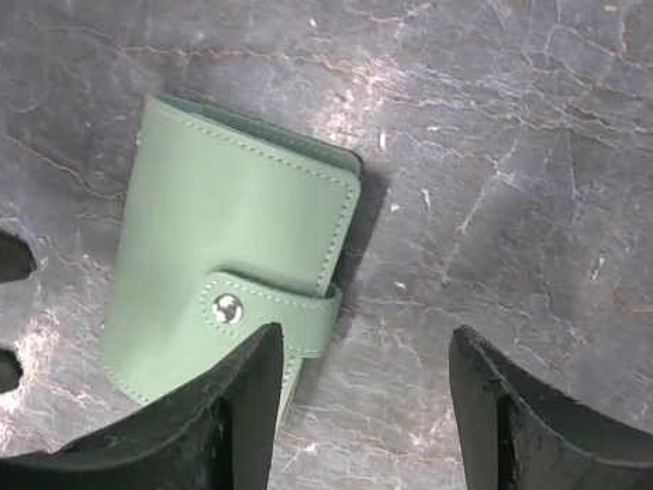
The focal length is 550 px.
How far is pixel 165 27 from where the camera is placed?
0.631ft

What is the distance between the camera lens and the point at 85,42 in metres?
0.203

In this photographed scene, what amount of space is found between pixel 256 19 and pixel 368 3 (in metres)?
0.037

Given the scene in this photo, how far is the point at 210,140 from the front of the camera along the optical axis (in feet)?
0.563

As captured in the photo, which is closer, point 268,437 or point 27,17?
point 268,437

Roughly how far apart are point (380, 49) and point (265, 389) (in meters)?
0.108

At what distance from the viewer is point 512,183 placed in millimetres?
165

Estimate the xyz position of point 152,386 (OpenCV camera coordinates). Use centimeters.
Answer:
(-6.1, 5.0, 19.9)

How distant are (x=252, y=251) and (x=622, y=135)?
4.53 inches

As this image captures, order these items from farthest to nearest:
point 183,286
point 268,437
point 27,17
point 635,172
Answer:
1. point 27,17
2. point 183,286
3. point 635,172
4. point 268,437

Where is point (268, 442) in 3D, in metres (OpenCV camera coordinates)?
(-0.014, 0.046, 0.129)

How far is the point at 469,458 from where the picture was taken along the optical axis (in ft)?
0.396

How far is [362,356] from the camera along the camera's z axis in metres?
0.191

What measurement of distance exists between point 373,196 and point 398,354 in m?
0.054

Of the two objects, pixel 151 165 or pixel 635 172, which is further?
pixel 151 165

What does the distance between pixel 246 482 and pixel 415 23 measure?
0.134 m

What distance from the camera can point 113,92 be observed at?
0.667ft

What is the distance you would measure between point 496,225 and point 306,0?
0.092m

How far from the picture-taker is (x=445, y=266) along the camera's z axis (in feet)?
0.580

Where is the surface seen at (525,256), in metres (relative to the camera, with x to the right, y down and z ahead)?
(0.062, 0.004, 0.168)

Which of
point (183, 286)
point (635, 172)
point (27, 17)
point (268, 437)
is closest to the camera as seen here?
point (268, 437)

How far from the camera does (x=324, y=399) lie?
0.654 ft

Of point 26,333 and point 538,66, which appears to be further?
point 26,333
